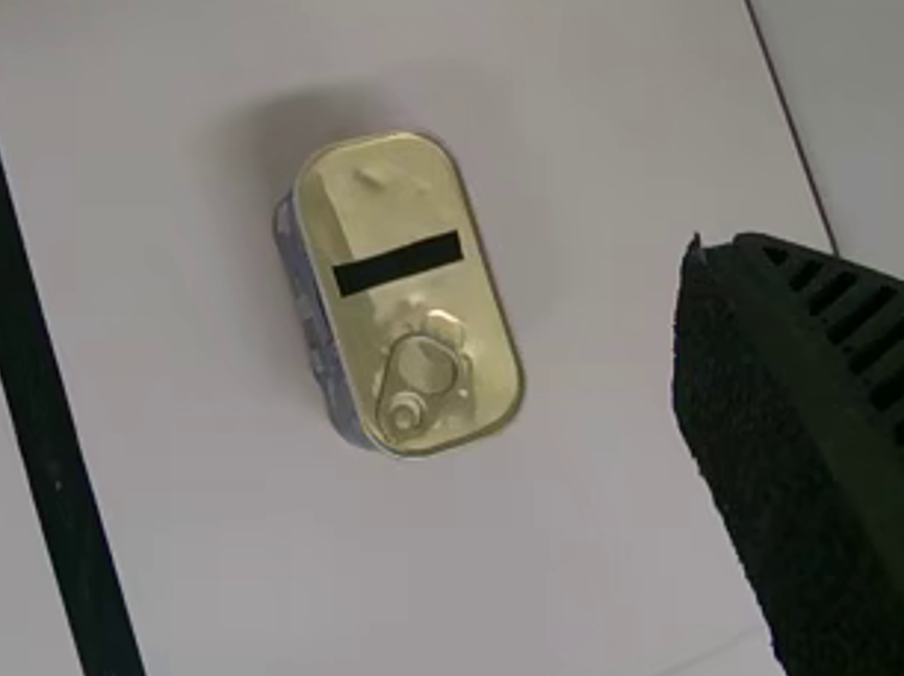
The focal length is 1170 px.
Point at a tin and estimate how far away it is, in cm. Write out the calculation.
Position in the image: (415, 287)
Opposite edges: (344, 139), (445, 451)
Size in pixels = √((445 - 344)² + (451 - 139)²) = 328 px
True size ≈ 10.1 cm
Depth = focal length · true size / size in pixels = 1170 · 10.1 / 328 = 36.0 cm
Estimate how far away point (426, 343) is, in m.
0.36
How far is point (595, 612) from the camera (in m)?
0.41
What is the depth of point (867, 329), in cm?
9.5
